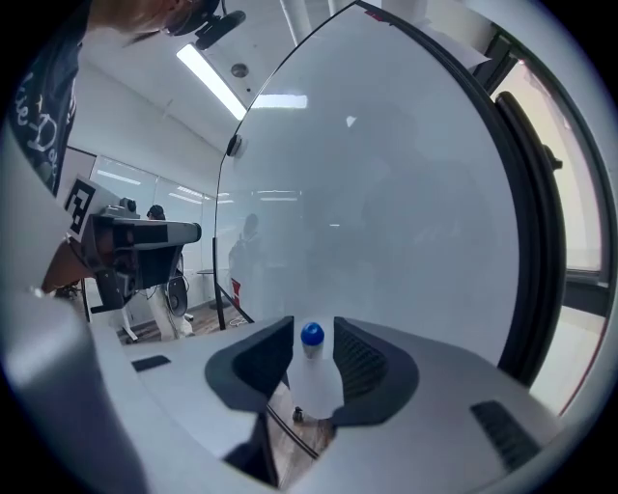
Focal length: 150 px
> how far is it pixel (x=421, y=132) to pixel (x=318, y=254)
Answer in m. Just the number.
0.18
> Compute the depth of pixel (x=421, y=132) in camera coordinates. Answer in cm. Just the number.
9
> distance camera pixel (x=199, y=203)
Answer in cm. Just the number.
256
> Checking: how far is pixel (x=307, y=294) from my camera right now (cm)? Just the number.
21
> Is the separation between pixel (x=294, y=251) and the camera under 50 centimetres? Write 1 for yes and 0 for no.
1
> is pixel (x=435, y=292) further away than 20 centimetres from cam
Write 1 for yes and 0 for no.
0
